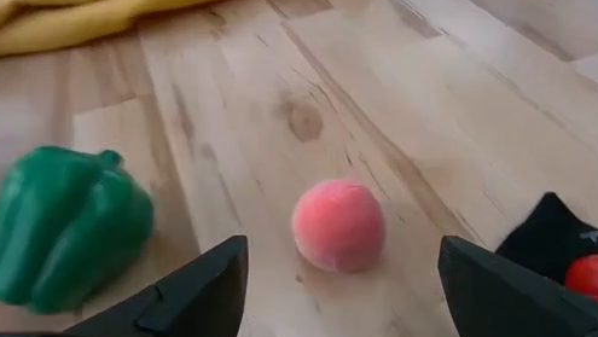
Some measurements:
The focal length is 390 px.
Operator: nearer the camera? the point at 85,236 or the point at 184,166
Options: the point at 184,166 | the point at 85,236
Robot: the point at 85,236
Operator: nearer the camera? the point at 292,11 or the point at 382,233
Options: the point at 292,11 | the point at 382,233
Robot: the point at 382,233
Operator: nearer the camera? the point at 73,301 or the point at 312,15
Options: the point at 73,301 | the point at 312,15
Robot: the point at 73,301
Operator: Estimate how far the point at 184,166 lies from the point at 73,301 in the physical scene.
Options: 0.04 m | 0.07 m
Robot: 0.07 m
Operator: What distance separates the point at 320,181 from the camera?
Options: 0.11 m | 0.17 m | 0.26 m | 0.08 m
Robot: 0.17 m
